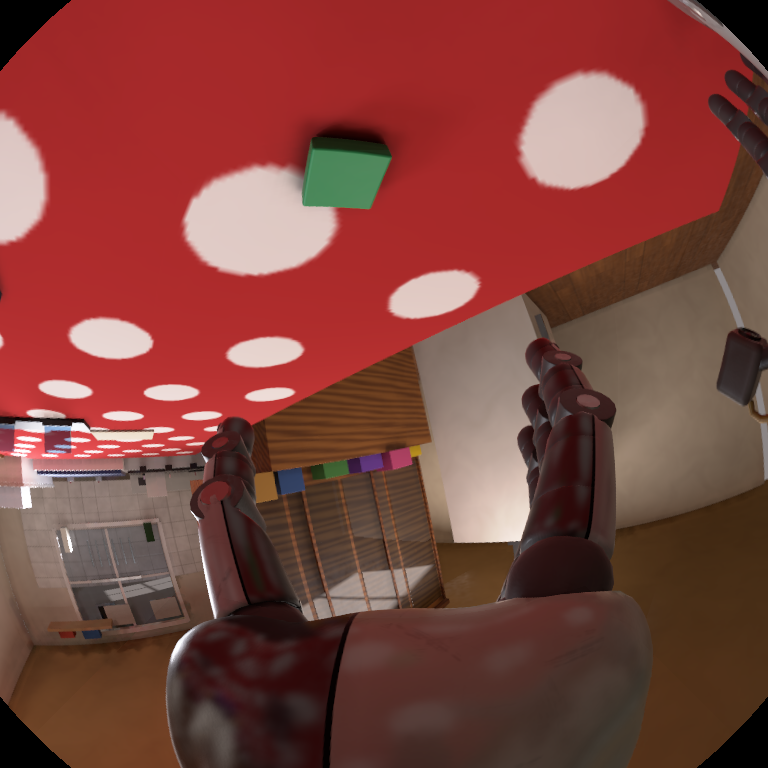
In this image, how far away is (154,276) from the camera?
18.5cm

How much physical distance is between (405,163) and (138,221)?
0.592 feet

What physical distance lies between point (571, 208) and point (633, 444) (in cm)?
351.4

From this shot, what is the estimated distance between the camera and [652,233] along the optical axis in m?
0.228

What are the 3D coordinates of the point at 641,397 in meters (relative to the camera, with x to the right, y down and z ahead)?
(2.810, 0.147, 2.404)

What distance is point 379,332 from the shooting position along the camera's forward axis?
419mm

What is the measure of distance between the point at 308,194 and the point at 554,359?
0.157 metres

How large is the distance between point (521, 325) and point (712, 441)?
2.735 m

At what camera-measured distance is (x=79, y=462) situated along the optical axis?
1.076m

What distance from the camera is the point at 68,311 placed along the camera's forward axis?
166 millimetres

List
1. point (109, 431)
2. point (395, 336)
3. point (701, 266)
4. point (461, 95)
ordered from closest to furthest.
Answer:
point (461, 95) < point (395, 336) < point (109, 431) < point (701, 266)

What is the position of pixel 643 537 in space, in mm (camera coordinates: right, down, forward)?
(2679, 1584, 1954)

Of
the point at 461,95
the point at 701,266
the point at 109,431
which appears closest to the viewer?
the point at 461,95

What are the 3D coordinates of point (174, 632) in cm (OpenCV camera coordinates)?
(-211.0, 250.3, 171.2)

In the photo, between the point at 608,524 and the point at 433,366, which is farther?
the point at 433,366

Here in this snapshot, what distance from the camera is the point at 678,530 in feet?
5.463

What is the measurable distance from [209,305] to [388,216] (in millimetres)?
190

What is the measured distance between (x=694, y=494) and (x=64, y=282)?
4236 mm

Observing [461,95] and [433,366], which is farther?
[433,366]

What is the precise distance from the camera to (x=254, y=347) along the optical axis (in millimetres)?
374

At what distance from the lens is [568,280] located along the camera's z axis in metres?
1.985

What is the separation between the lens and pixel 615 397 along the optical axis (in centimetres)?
262.2
